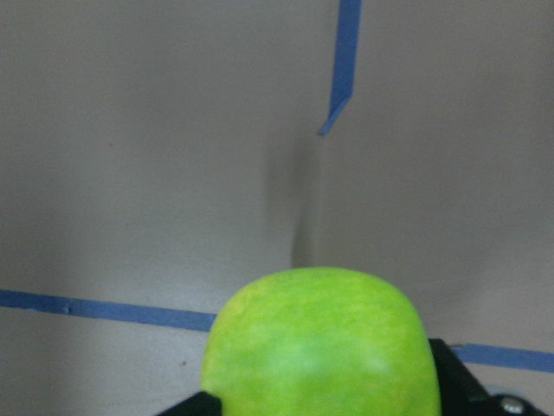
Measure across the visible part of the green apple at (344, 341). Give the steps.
Real size: about 7.8 cm
Endpoints: (208, 341), (428, 341)
Size in the image = 428 - 208 = 220 px
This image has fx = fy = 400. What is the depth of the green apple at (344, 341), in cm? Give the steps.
Depth = focal length * real size / size in the image = 400 * 7.8 / 220 = 14.2 cm
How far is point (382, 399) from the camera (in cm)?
12.7
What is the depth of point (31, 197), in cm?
24.7
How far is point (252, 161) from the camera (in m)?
0.23
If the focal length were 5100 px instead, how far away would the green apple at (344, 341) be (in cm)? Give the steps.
Depth = focal length * real size / size in the image = 5100 * 7.8 / 220 = 180.8 cm
